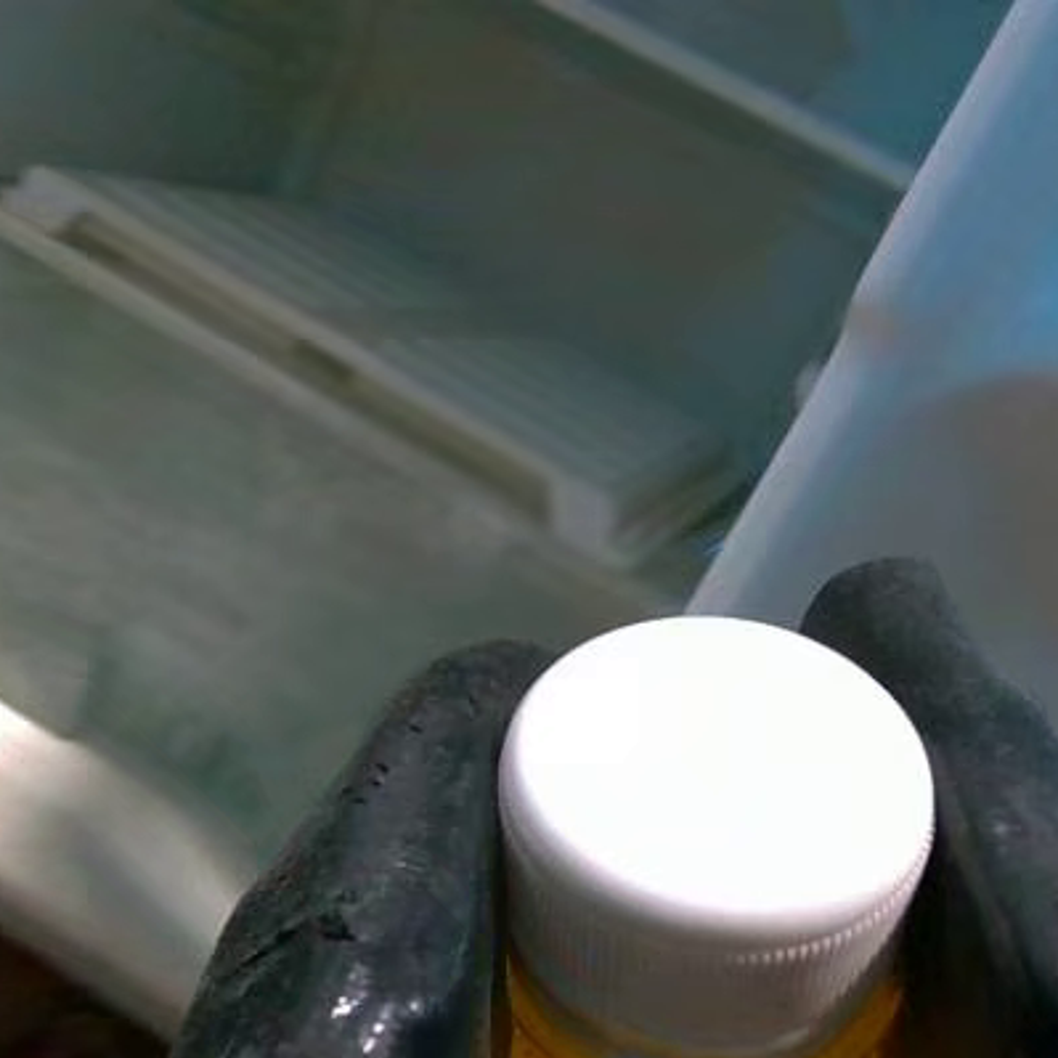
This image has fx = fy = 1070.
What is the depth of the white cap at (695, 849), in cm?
6.4
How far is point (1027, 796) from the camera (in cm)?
6.5
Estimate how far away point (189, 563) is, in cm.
48.6
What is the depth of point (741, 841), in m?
0.063
